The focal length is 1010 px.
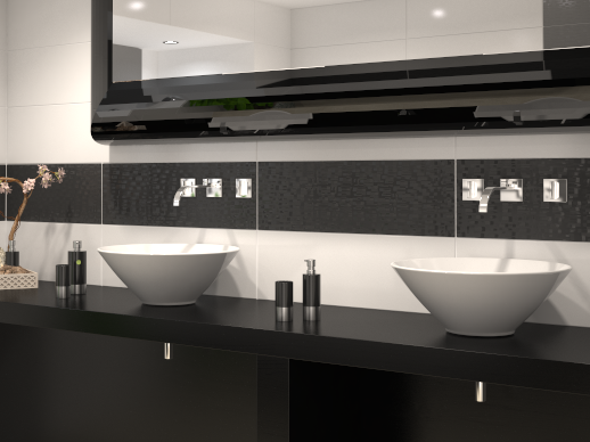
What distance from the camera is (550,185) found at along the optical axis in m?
3.41

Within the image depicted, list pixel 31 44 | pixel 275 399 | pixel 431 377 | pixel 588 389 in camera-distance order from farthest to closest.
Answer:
pixel 31 44 > pixel 431 377 > pixel 275 399 > pixel 588 389

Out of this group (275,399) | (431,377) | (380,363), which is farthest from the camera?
(431,377)

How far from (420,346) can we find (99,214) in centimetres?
204

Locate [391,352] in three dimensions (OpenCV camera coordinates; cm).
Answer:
(28, 39, 306)

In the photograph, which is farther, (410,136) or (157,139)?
(157,139)

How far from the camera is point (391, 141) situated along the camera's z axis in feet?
12.4

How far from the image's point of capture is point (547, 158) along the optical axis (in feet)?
11.4

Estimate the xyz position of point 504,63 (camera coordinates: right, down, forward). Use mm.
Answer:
(669, -507, 3261)

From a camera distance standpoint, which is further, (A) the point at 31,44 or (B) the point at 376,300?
(A) the point at 31,44

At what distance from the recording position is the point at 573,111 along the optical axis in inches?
127

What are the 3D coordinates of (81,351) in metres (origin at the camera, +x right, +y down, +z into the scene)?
(-0.93, 0.57, 4.40)

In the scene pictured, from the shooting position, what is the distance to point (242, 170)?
4137 mm

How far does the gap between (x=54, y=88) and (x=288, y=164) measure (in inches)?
54.0

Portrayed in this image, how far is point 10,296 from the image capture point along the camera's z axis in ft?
13.6

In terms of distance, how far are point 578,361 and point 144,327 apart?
152 cm

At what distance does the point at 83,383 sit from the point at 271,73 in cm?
165

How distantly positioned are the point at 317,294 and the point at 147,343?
3.31ft

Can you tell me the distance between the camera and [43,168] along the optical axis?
4754mm

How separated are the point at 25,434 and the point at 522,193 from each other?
2525mm

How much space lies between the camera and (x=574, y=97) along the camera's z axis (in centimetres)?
318

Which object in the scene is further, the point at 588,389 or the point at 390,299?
the point at 390,299

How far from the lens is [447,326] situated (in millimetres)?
3228
